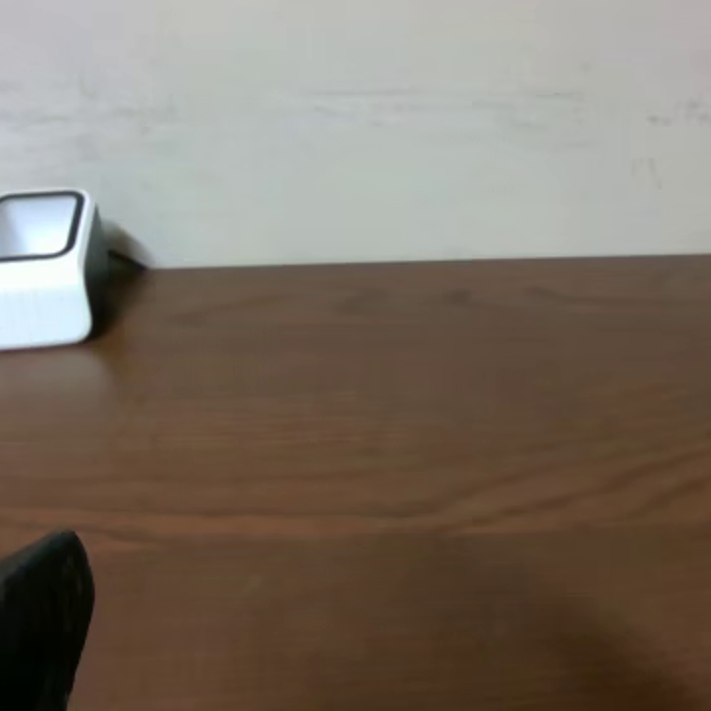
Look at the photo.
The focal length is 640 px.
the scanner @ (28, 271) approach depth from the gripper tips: 35.6 centimeters
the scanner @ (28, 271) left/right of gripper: Left
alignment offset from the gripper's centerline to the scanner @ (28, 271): 26.5 centimeters left; 6.2 centimeters down
